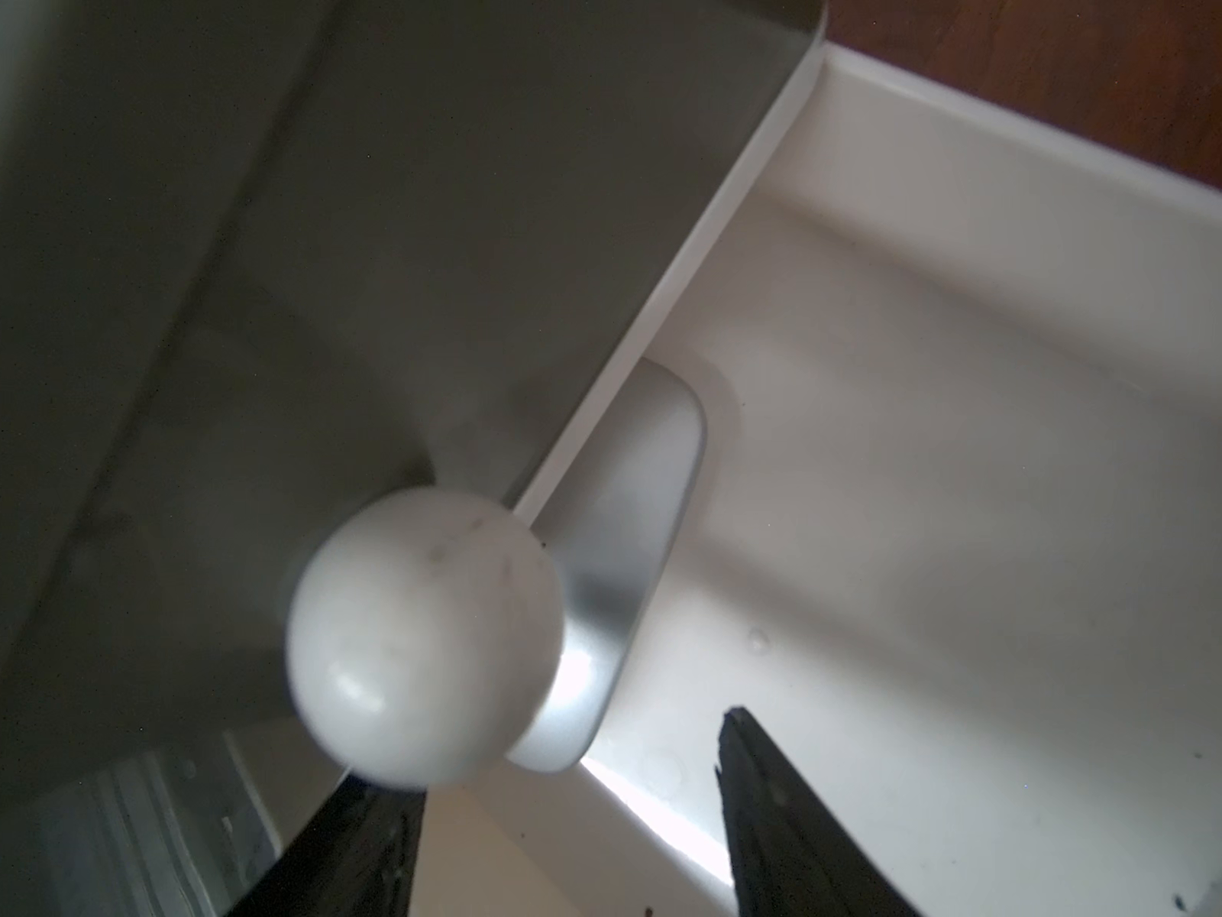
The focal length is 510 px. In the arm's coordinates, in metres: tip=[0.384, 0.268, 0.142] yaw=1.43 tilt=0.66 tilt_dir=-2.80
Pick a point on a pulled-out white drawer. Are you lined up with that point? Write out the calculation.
Pulled-out white drawer: pixel (978, 475)
Spot straight below the gripper: (680, 620)
Gap right in the image ≈ 0.102 m
Gap up in the image ≈ 0.053 m
Image right, in the arm's axes = (cos(yaw), sin(yaw)) = (cos(1.43), sin(1.43)) = (0.140, 0.990)
Image up, in the arm's axes = (-sin(yaw), cos(yaw)) = (-0.990, 0.140)
Move = gap right × image right + gap up × image up = 0.102 × (0.140, 0.990) + 0.053 × (-0.990, 0.140) = (-0.038, 0.108) m
Goal = tip + move = (0.384, 0.268) + (-0.038, 0.108) = (0.346, 0.376) m
Distance to move = √((-0.038)² + 0.108²) = 0.114 m
Lined up (within 0.02 m)? 0.114 ≥ 0.02, so no
